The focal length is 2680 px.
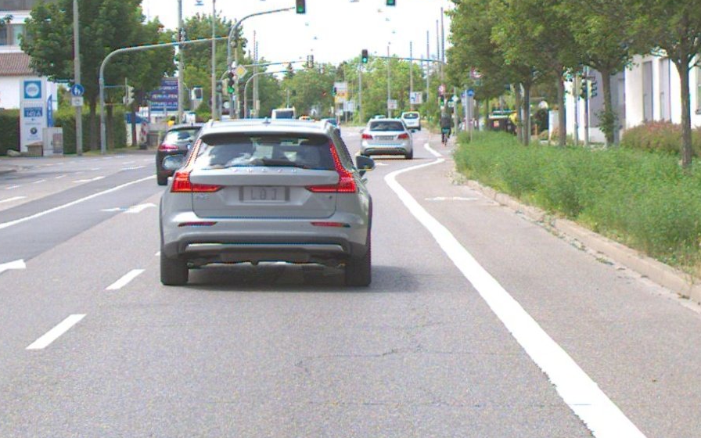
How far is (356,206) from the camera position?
73.3 feet

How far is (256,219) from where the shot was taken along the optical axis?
22.2 metres

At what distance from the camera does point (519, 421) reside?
13.2 meters

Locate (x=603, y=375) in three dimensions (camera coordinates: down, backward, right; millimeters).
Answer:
(890, -15396, 1448)

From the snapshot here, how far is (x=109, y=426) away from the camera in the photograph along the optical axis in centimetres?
1292

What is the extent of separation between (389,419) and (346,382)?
6.05 ft

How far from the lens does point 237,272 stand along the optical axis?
2452 cm

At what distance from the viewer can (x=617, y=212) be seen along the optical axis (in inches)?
1289

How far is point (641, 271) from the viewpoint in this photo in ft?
81.8

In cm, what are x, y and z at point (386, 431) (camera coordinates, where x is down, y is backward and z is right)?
(100, -1271, 17)

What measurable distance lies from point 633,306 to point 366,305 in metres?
2.07

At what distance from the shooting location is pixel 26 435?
40.9 feet

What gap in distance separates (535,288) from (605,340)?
5.33m

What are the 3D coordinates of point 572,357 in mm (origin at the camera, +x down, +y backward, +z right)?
(843, -16477, 1362)

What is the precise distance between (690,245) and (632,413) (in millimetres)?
12795

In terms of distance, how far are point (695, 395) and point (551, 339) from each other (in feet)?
10.7

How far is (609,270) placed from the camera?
83.0ft
